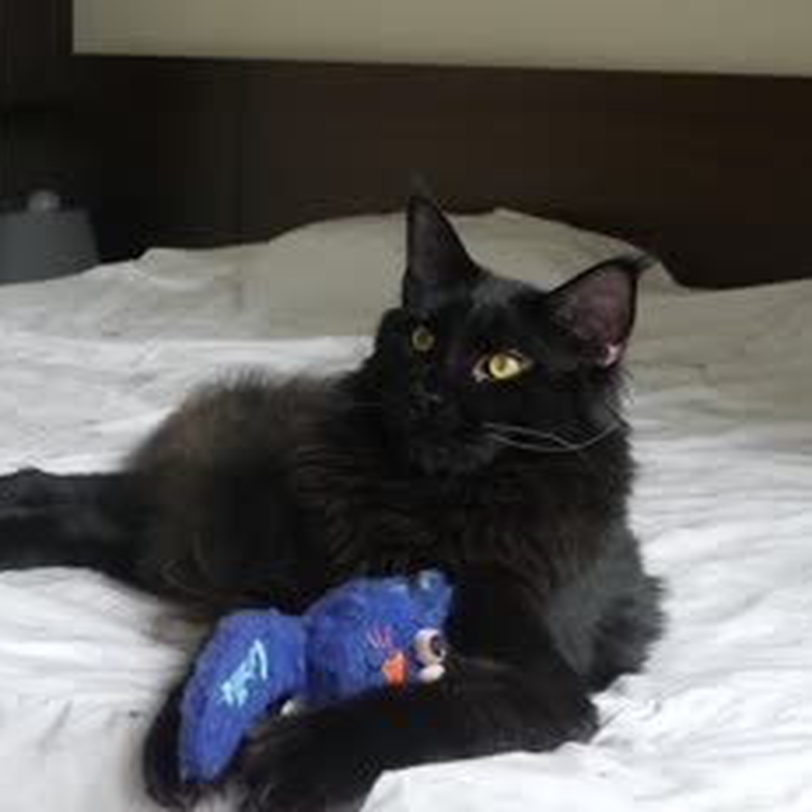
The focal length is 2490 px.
Does pixel (386, 778) fall at a range of less than 0.7 m from the camera?
Answer:
no
For this image, determine the depth of the black cat at (383, 498). Report lengths in m.
Answer:
1.60
Which is nearer to the camera, would you say: the white pillow at (376, 264) or the blue plush toy at (309, 659)?
Answer:
blue plush toy
By what amount is pixel (278, 173) deeper than pixel (516, 516), in m?
Answer:
1.94
